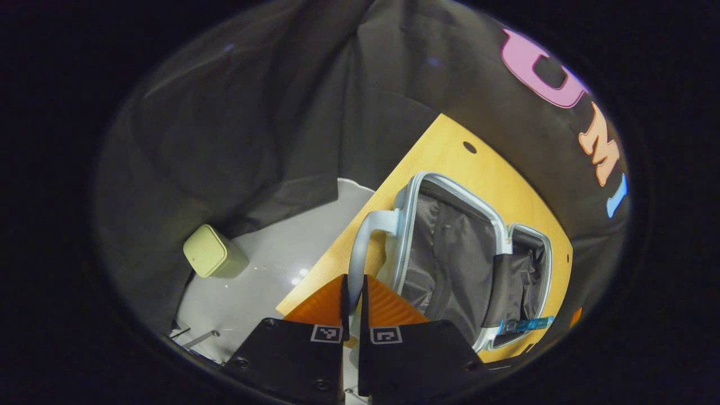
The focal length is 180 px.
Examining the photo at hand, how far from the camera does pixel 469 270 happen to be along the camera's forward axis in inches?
8.30

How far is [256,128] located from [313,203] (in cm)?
57.2

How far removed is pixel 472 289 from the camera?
0.193 metres

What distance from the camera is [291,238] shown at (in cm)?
86.7

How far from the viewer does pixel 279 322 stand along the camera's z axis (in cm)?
6.2

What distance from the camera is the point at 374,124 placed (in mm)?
701

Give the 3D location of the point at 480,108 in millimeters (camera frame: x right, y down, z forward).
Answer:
(404, -374, 421)

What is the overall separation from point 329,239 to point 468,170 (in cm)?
74.1

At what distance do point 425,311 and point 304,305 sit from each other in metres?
0.153

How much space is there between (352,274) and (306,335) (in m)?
0.073

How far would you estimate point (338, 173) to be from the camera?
107.1 centimetres

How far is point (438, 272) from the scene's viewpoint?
7.85 inches

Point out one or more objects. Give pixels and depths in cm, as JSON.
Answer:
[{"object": "grey floor", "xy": [270, 264], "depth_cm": 78.2}, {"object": "small pale-blue suitcase", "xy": [450, 264], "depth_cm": 21.2}, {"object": "pale green bin", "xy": [211, 253], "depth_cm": 48.9}, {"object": "wooden table", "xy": [450, 152], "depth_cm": 42.3}]

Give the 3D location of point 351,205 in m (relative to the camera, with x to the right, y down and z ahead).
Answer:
(-0.050, -0.009, 1.038)

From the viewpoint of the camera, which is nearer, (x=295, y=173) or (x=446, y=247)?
(x=446, y=247)

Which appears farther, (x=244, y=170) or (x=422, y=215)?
(x=244, y=170)

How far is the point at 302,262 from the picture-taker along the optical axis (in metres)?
0.826
